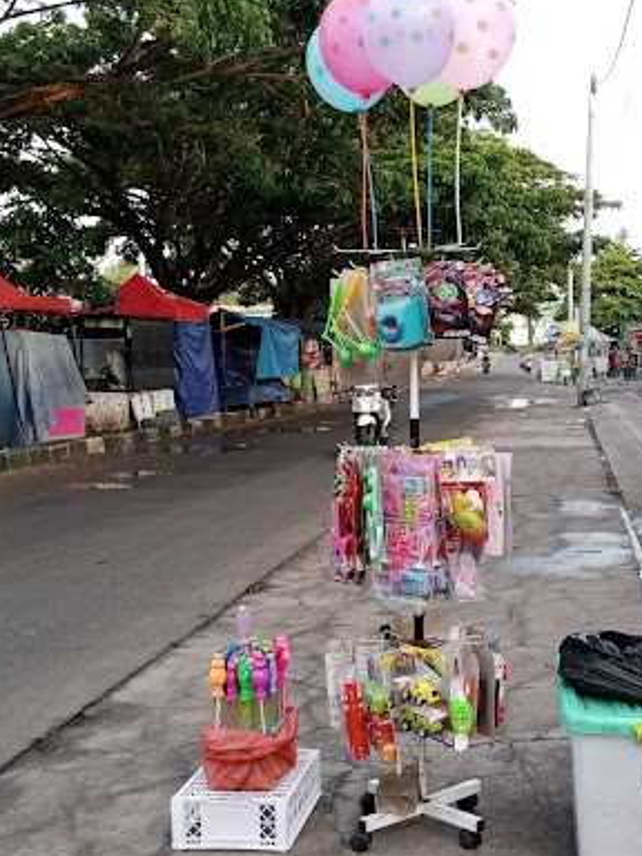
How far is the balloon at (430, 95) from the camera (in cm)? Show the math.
Edge pixels: (412, 104), (456, 88)
Actual size ≈ 20.2 cm
Size in pixels = √((456 - 412)² + (104 - 88)²) = 47 px
Focal length ≈ 1150 px
Depth = focal length × actual size / size in pixels = 1150 × 20.2 / 47 = 494.3 cm
